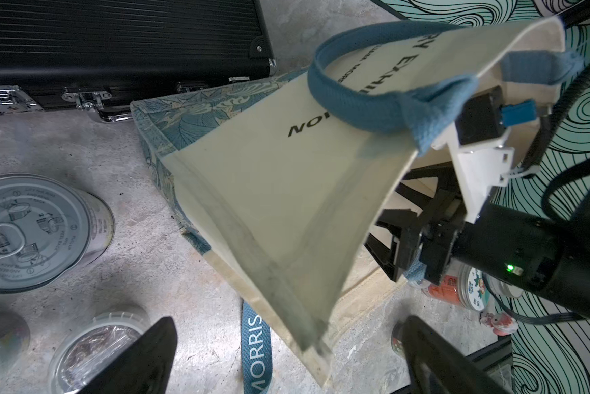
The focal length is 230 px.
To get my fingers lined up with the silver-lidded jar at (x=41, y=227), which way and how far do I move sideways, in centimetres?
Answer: Left: 17.1 cm.
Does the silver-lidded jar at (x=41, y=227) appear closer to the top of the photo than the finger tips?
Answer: Yes.
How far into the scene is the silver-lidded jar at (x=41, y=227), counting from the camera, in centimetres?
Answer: 15.6 cm.
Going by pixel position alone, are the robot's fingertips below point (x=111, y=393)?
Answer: No.
